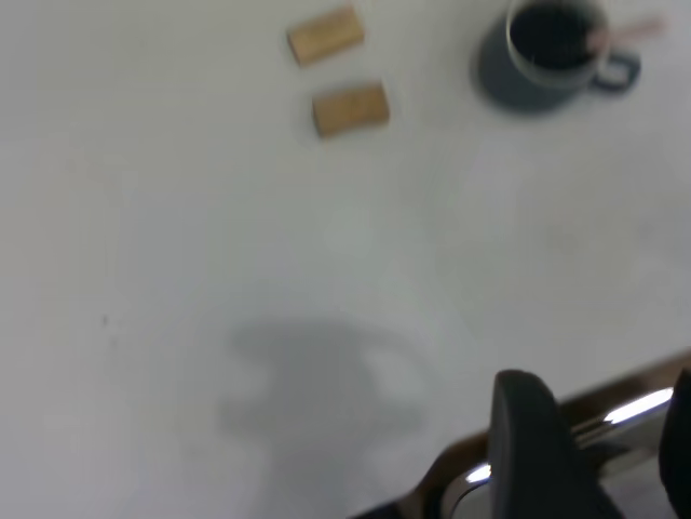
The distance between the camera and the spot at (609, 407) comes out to 22.7 inches.
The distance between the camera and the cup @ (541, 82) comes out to 20.5 inches.
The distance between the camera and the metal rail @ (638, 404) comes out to 22.4 inches.
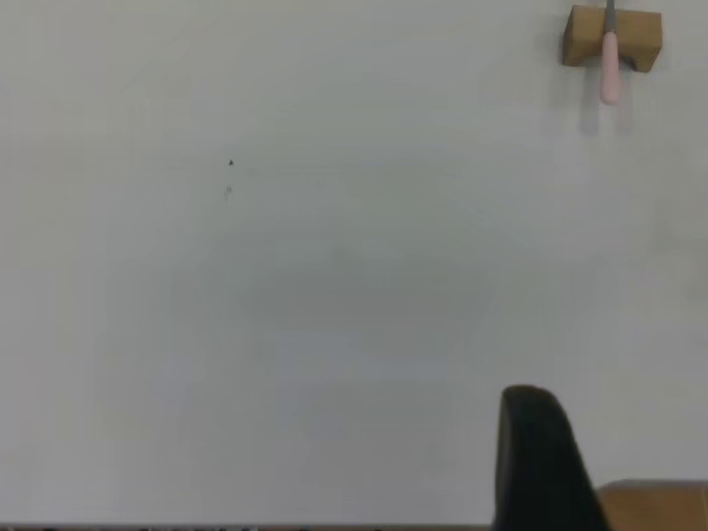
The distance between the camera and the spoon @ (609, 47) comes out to 22.3 inches.
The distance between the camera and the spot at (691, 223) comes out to 21.3 inches.
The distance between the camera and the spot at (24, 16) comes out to 25.0 inches.
